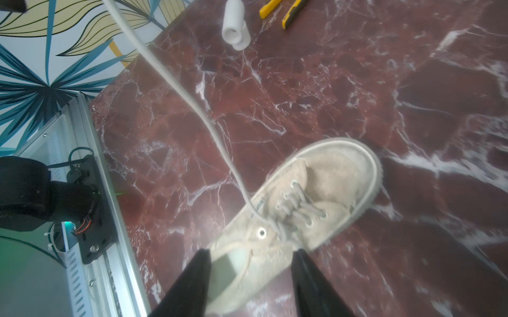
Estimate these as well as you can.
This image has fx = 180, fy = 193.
> Estimate how far the shoe sits to the left or right of the gripper tips. Roughly is fine.
3 inches right
> How far in front of the end effector tip, along its axis, is the shoe? Roughly is fine.
approximately 4 inches
> How much further along its pointing direction must the tool tip go to reach the level of the marble? Roughly is fine.
approximately 8 inches
> How far must the end effector travel sideways and vertically to aim directly at the marble? Roughly is fine.
7 inches right; 3 inches up
